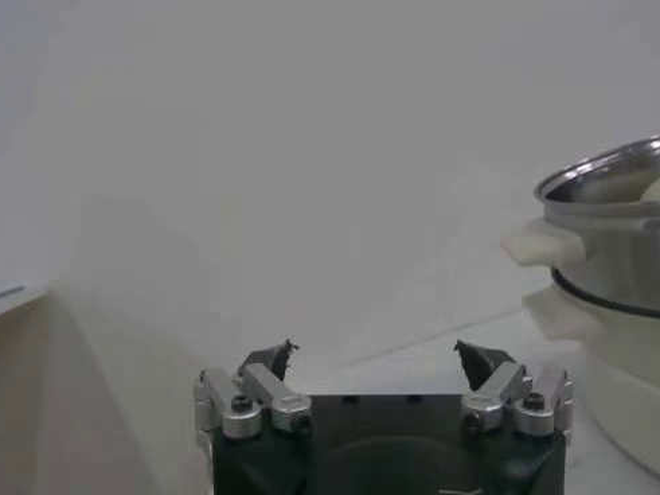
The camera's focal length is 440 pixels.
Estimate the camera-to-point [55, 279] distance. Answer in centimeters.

63.4 cm

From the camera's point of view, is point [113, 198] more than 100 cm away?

No

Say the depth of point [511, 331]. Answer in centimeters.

61.5 cm

